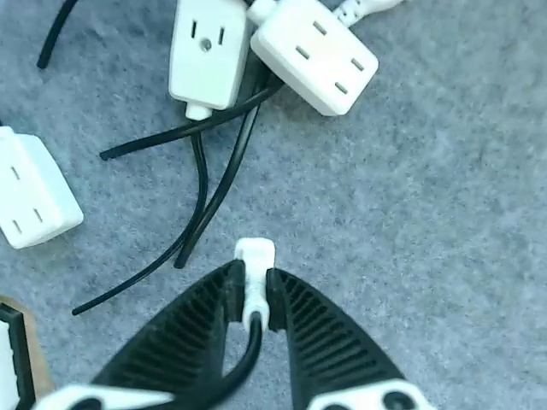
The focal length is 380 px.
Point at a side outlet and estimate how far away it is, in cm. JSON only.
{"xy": [30, 192], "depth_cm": 17.5}
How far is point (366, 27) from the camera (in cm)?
17.9
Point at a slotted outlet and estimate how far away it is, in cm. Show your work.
Location: (316, 55)
Opposite edges: (288, 85), (343, 24)
Apparent span = √((343 − 288)² + (85 − 24)²) = 82 px
True span ≈ 3.3 cm
Distance = focal length × true span ÷ apparent span = 380 × 3.3 ÷ 82 = 15.3 cm
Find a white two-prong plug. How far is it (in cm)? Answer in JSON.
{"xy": [255, 253], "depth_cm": 14.6}
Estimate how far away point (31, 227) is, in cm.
17.7
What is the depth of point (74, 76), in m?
0.185
